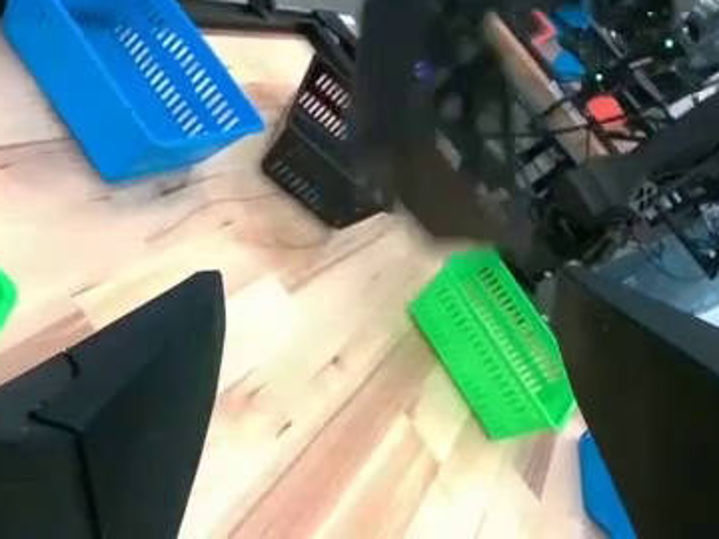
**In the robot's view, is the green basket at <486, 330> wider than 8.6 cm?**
Yes.

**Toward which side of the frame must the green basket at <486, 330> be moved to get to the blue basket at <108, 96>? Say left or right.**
left

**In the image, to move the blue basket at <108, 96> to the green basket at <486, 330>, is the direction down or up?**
down

